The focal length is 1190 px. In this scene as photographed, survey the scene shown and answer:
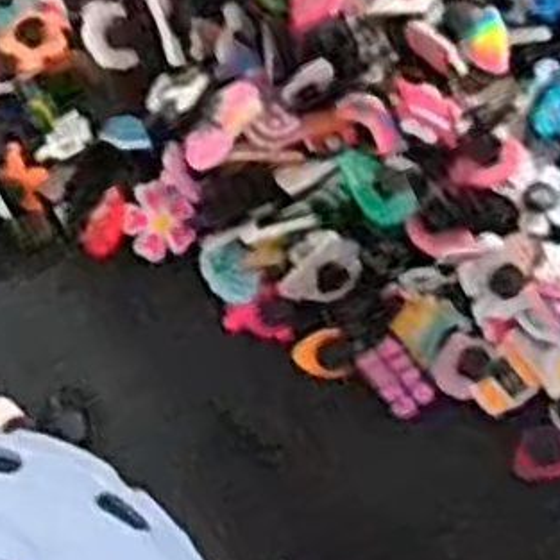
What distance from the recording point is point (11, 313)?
394 millimetres

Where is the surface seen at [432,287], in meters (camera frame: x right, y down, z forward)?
(0.050, 0.002, 0.406)

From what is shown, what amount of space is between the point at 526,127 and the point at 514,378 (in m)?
0.092

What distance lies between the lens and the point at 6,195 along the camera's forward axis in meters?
0.401

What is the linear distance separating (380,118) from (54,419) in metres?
0.147

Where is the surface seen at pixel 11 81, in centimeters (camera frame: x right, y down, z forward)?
(-9.4, -7.0, 41.1)

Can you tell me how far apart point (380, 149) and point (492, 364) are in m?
0.080

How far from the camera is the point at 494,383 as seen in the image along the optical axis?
0.399 meters

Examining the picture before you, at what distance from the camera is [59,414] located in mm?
386

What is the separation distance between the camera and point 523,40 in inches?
17.34

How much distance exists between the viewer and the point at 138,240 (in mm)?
399

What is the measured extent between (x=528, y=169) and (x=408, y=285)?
0.065 m

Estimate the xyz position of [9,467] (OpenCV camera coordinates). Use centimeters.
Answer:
(-7.4, 5.2, 32.1)

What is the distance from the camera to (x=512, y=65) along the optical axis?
0.440m

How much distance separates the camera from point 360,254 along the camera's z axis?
0.401 meters

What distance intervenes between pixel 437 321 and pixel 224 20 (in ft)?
0.428

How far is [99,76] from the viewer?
41.0cm

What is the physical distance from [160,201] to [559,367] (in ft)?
0.463
